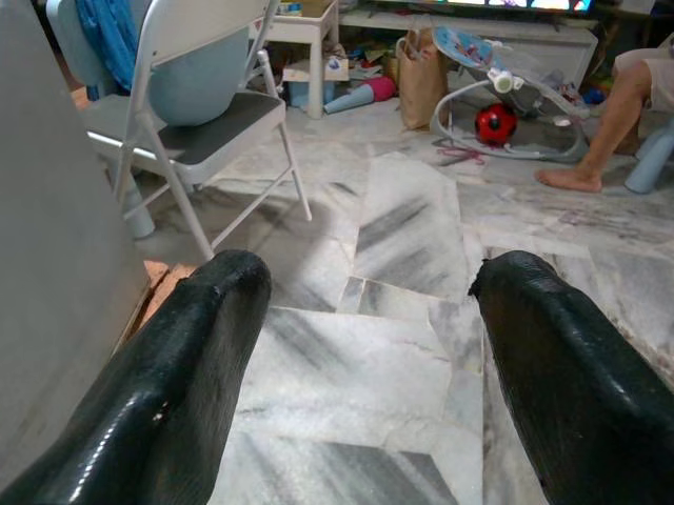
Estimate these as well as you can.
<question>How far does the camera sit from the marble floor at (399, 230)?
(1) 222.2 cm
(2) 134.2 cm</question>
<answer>(2)</answer>
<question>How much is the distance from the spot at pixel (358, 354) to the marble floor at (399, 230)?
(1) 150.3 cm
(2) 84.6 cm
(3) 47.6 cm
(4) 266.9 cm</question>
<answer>(3)</answer>
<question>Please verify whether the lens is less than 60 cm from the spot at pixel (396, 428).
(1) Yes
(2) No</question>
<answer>(2)</answer>
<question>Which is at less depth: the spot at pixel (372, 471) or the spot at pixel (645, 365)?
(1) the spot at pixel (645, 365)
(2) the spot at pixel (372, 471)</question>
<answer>(1)</answer>
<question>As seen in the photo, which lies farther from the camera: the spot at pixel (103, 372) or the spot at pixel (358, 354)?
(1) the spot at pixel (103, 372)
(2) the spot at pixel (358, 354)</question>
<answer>(2)</answer>
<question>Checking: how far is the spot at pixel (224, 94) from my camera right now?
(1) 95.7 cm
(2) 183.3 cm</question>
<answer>(1)</answer>
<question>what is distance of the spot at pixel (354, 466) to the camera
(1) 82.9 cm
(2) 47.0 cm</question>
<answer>(1)</answer>
